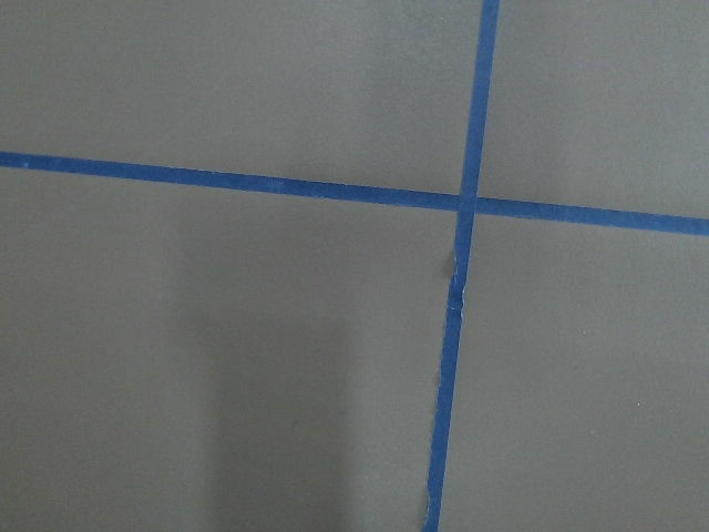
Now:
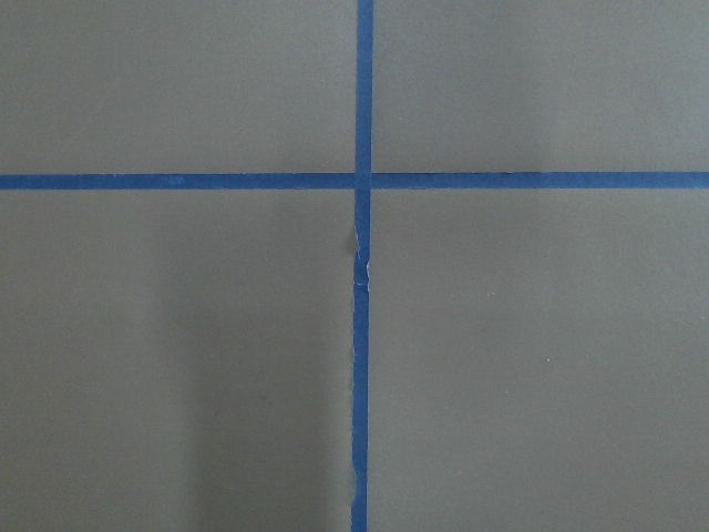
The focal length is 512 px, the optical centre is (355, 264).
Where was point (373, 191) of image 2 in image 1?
[477, 215]
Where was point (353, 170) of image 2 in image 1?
[459, 192]
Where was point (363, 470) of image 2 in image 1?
[437, 496]
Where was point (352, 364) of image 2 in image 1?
[437, 388]
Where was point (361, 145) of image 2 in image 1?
[469, 168]
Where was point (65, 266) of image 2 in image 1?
[154, 260]
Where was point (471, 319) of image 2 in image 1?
[564, 356]
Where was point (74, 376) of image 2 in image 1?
[153, 371]
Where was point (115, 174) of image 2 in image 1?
[215, 172]
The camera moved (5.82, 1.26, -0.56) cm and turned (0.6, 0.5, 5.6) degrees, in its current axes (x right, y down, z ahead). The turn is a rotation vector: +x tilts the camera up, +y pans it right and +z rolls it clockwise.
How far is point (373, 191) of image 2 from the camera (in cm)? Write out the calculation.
Match in image 1: (477, 215)
Lens distortion: small
Corrected for the turn = (477, 215) rotated by (-0.6, -0.5, -5.6) degrees = (467, 209)
Shift in x = 467 − 373 = 94 px
Pixels from centre = 467 − 355 = 112 px
Depth = (focal length × move right − pixels from centre × move ahead) ÷ shift = (512 × 5.82 − 112 × (-0.56)) ÷ 94 = (2979.84 − (-62.72)) ÷ 94 = 3042.56 ÷ 94 = 32.4 cm
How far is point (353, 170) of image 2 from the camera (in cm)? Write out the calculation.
Match in image 1: (459, 192)
Lens distortion: small
Corrected for the turn = (459, 192) rotated by (-0.6, -0.5, -5.6) degrees = (447, 188)
Shift in x = 447 − 353 = 94 px
Pixels from centre = 447 − 355 = 92 px
Depth = (focal length × move right − pixels from centre × move ahead) ÷ shift = (512 × 5.82 − 92 × (-0.56)) ÷ 94 = (2979.84 − (-51.52)) ÷ 94 = 3031.36 ÷ 94 = 32.2 cm
